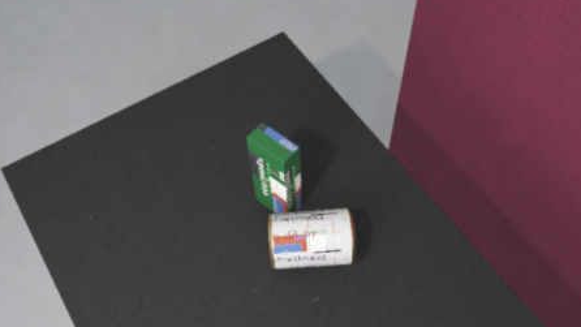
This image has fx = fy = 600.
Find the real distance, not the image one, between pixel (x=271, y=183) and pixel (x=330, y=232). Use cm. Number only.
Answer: 10
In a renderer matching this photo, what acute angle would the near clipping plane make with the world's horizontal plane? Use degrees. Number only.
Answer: 34
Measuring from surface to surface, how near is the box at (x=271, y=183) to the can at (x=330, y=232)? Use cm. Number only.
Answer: 1
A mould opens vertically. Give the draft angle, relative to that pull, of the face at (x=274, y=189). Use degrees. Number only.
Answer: 0
